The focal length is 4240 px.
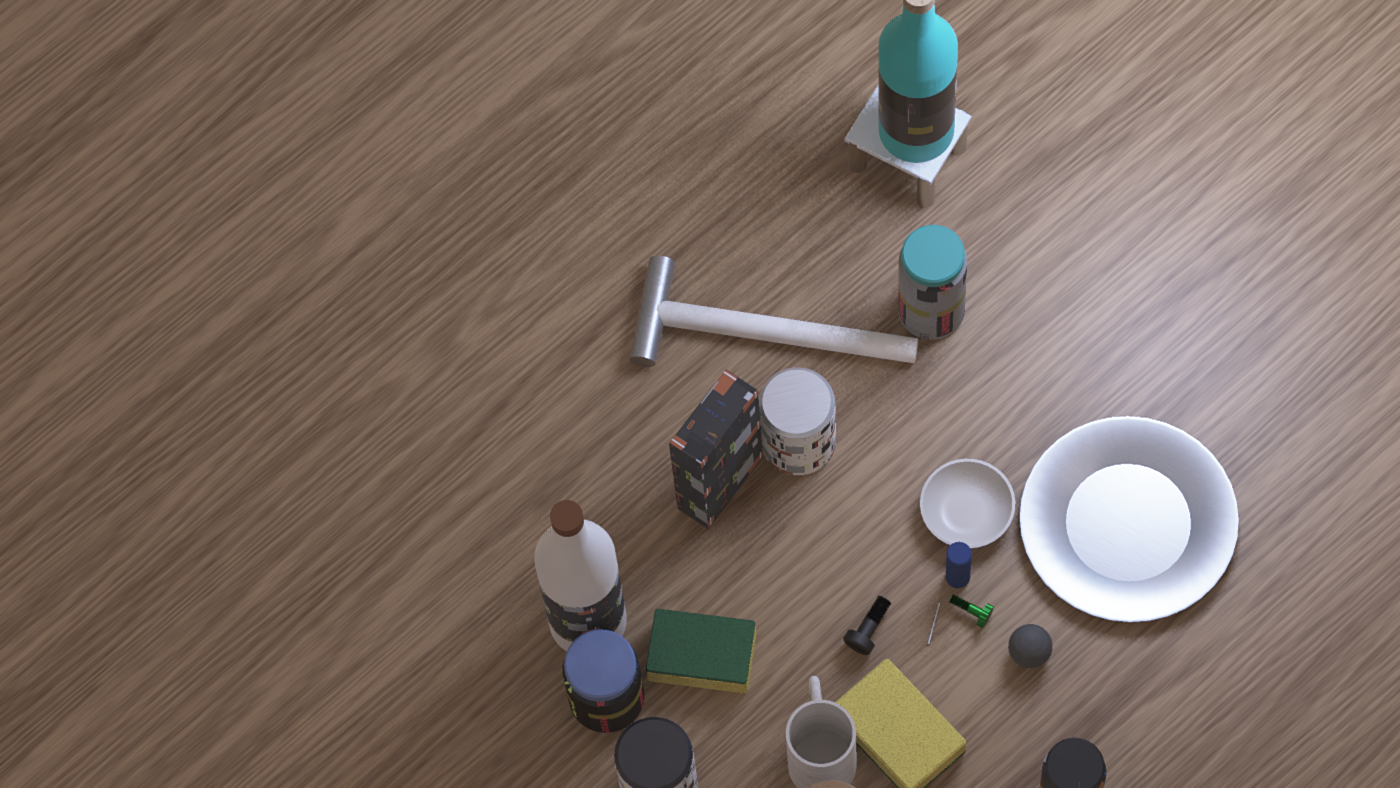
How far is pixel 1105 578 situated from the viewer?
4116mm

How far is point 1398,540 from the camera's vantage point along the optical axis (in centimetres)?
412.4

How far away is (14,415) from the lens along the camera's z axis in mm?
4230

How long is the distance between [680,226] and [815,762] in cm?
58.0

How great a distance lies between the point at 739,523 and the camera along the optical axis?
4157mm

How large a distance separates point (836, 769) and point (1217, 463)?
0.503 m

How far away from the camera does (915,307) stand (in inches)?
163.32

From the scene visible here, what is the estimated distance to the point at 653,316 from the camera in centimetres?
421.3

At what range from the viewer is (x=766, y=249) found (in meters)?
4.263

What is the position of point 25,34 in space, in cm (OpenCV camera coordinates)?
(-69.8, -37.2, 438.5)

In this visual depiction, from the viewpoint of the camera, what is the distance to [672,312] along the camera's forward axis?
13.827 ft

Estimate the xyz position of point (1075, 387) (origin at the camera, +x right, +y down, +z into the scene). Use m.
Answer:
(0.372, -0.006, 4.195)

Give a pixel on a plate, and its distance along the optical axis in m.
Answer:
(1129, 519), 4.138 m

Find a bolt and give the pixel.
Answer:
(973, 609)

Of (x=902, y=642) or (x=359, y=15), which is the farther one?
(x=359, y=15)

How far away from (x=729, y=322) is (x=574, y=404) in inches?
6.86

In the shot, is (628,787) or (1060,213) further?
(1060,213)

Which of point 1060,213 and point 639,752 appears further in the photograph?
point 1060,213

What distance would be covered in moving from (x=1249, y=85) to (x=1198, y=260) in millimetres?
202
